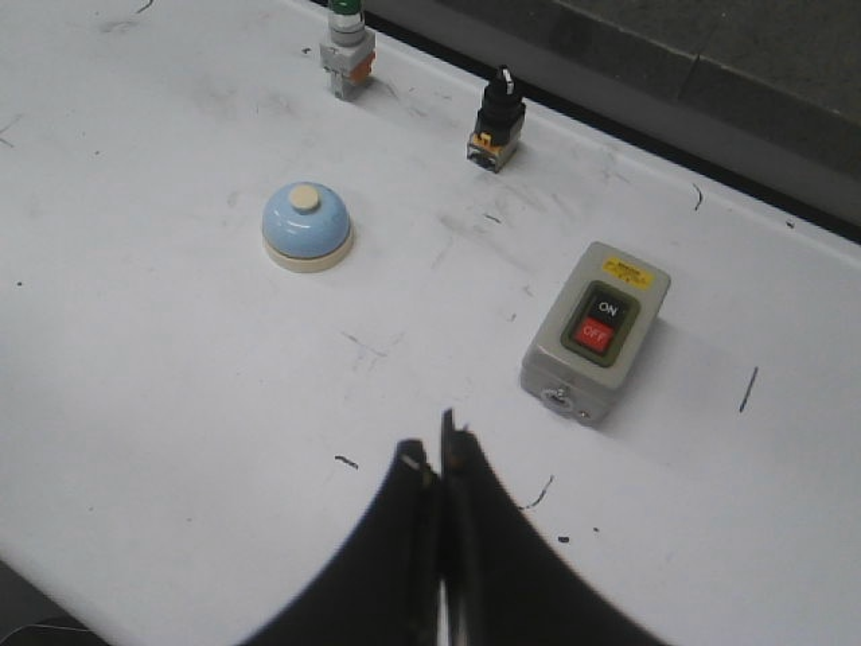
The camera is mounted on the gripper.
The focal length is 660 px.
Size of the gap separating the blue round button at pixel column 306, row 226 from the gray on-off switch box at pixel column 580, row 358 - 14.2cm
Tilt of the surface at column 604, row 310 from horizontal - 0 degrees
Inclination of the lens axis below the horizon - 59 degrees
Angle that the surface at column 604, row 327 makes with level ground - 2 degrees
